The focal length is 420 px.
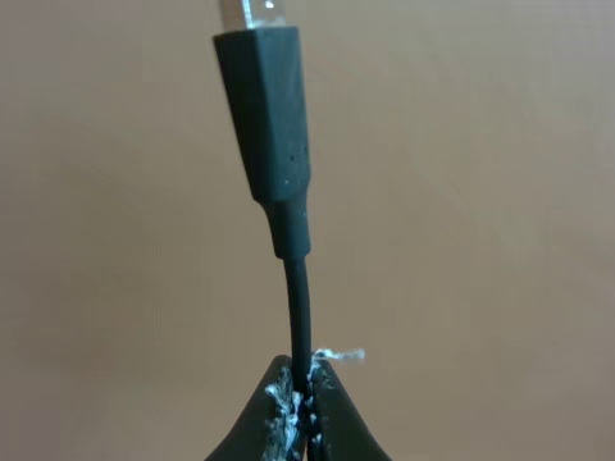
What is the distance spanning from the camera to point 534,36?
27.1 centimetres

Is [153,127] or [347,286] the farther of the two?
[347,286]

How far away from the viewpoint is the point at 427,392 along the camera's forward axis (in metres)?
0.401

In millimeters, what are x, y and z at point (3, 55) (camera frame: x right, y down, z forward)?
(-181, -104, 246)

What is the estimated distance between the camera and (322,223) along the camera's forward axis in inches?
12.06

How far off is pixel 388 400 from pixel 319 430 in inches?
14.49

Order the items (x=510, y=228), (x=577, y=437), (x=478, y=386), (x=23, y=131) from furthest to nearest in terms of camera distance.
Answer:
(x=577, y=437) > (x=478, y=386) > (x=510, y=228) > (x=23, y=131)

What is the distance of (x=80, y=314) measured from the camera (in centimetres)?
29.5

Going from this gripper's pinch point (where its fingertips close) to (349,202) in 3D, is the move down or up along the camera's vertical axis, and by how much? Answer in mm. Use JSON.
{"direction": "up", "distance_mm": 54}

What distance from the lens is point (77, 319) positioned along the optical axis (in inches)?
11.58

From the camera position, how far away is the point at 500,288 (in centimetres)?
35.4

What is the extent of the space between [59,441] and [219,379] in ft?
0.477

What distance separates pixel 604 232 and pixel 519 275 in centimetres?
7.6

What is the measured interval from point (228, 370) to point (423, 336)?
17.0cm

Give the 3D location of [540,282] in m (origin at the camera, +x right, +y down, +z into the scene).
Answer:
(0.201, 0.045, 0.357)

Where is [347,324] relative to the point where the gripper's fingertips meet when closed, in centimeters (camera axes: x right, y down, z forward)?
(3.5, 4.5, 25.3)

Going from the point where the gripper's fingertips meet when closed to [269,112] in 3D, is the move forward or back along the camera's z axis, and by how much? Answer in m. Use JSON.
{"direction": "back", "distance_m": 0.030}

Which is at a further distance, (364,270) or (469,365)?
(469,365)

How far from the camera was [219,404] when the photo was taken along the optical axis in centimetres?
35.1

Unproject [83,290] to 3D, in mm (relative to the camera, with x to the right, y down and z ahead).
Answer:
(-162, 43, 300)

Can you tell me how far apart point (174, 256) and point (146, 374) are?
10.1cm

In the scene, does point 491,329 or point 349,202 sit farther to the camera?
point 491,329

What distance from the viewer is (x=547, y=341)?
391 mm

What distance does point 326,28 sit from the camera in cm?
25.6

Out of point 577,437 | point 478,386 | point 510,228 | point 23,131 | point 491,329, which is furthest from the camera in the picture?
point 577,437

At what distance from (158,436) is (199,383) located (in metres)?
0.072

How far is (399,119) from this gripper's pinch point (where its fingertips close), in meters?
0.226
